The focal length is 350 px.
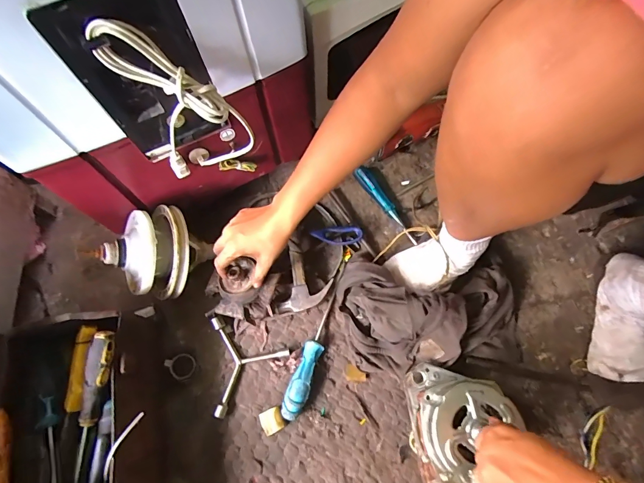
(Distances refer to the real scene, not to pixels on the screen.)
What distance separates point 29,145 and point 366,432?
1.833 ft

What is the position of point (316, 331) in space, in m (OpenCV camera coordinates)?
(-0.009, 0.144, 0.556)

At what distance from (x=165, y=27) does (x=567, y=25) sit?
0.34m

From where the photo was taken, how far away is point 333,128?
1.330 ft

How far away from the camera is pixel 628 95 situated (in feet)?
0.53

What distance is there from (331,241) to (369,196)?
12.3 cm

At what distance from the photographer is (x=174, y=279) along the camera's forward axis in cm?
50.5

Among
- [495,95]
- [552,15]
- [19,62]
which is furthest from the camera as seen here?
[19,62]

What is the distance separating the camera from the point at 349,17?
505 mm

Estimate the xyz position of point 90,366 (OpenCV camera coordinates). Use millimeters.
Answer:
(-282, 152, 425)

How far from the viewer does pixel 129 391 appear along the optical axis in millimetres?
497

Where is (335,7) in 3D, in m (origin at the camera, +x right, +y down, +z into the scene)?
(0.019, -0.324, 0.483)

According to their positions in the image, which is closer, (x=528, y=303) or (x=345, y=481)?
(x=345, y=481)

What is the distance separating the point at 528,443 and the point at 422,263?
0.934 ft

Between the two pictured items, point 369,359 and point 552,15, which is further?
point 369,359

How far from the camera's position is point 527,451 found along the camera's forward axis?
1.047 feet

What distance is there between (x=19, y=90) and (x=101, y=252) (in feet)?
0.73

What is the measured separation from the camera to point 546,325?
0.57 metres

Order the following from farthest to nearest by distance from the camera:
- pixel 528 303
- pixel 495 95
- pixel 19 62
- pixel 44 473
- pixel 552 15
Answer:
pixel 528 303, pixel 44 473, pixel 19 62, pixel 495 95, pixel 552 15

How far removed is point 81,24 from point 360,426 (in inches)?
22.41

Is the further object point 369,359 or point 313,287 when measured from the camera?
point 313,287

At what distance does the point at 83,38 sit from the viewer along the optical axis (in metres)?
0.32

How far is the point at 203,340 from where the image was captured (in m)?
0.56
